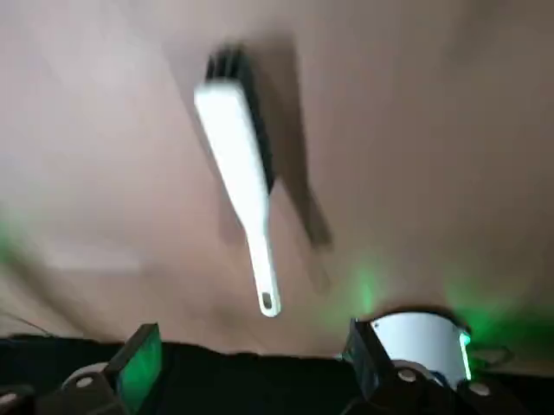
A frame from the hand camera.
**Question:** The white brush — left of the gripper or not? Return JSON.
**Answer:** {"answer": true}

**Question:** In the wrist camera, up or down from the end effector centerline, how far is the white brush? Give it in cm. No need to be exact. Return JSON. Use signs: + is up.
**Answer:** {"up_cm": 13}

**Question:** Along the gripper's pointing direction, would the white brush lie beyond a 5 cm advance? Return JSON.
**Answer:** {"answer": true}

